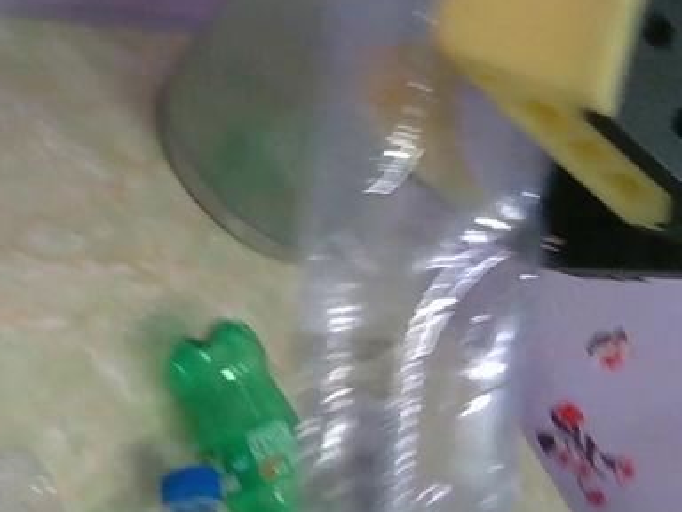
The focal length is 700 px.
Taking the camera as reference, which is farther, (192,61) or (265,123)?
(192,61)

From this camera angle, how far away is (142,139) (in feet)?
1.768

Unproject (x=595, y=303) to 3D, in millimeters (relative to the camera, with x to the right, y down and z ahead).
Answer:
(253, 48, 716)

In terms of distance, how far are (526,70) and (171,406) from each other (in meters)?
0.344

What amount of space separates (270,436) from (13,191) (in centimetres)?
22.3

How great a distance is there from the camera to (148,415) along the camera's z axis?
406 mm

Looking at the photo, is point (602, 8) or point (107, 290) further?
point (107, 290)

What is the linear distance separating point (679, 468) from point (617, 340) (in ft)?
0.458

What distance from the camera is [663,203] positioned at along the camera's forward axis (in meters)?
0.144

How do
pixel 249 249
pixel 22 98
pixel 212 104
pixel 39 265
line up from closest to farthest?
pixel 39 265 → pixel 22 98 → pixel 212 104 → pixel 249 249

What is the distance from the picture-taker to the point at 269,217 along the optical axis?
54.2 cm

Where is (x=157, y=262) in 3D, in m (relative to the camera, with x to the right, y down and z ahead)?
(-0.129, 0.004, 0.481)

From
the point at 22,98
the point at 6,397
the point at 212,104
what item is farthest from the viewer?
the point at 212,104

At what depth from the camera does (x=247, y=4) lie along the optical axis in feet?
1.596

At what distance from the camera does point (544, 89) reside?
0.135 m

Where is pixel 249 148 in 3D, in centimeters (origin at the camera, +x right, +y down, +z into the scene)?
(-6.7, -7.7, 50.8)

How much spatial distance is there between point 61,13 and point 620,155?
542 millimetres

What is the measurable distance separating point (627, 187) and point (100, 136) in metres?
0.436

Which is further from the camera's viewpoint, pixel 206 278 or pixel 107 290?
pixel 206 278

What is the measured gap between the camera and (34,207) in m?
0.431

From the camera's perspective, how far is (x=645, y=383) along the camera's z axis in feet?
2.311

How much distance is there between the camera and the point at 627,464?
72.7 cm

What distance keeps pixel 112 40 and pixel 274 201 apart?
0.668ft
